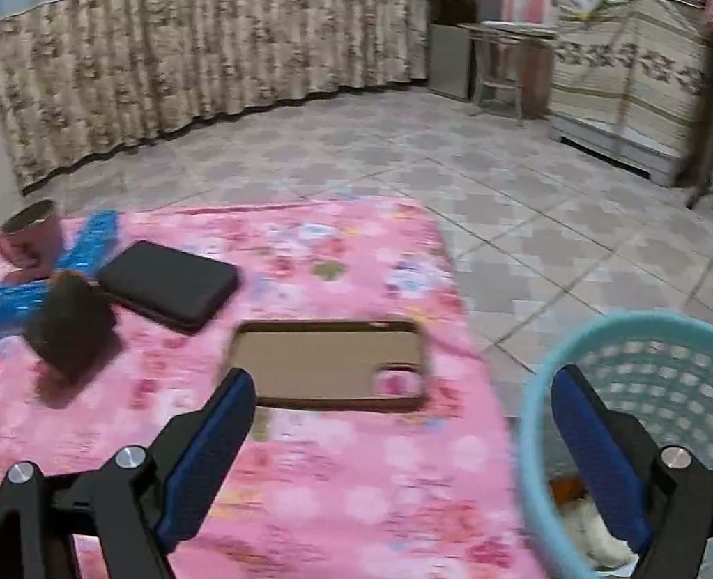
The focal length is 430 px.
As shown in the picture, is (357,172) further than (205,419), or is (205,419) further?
(357,172)

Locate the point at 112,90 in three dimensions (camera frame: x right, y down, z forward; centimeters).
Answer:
(-133.8, -100.9, 184.8)

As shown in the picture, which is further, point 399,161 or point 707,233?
point 399,161

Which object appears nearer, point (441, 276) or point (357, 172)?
point (441, 276)

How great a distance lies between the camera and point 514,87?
7.026 feet

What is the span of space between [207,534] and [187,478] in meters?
0.167

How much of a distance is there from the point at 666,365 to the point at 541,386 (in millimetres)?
155

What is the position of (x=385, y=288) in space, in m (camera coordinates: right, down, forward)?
(0.025, -0.001, 0.364)

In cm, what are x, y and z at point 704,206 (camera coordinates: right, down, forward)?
(152.8, -33.5, 140.9)

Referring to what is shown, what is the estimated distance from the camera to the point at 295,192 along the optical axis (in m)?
1.564

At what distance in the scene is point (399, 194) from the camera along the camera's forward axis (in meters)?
1.528

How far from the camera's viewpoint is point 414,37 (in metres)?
2.585

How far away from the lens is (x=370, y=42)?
8.192ft

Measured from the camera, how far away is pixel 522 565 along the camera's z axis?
0.603 ft

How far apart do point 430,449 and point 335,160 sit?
1.675m

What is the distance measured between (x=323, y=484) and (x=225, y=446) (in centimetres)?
15.8

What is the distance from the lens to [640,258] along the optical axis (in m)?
1.156

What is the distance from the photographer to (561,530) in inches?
6.83

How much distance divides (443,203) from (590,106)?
1.001 metres

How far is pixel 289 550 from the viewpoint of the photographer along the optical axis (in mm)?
196

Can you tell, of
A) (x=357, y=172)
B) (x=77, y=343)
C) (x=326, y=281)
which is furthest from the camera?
(x=357, y=172)

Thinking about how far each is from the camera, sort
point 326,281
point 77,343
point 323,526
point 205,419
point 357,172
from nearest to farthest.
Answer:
point 205,419, point 323,526, point 77,343, point 326,281, point 357,172

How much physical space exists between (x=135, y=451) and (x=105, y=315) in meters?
0.277
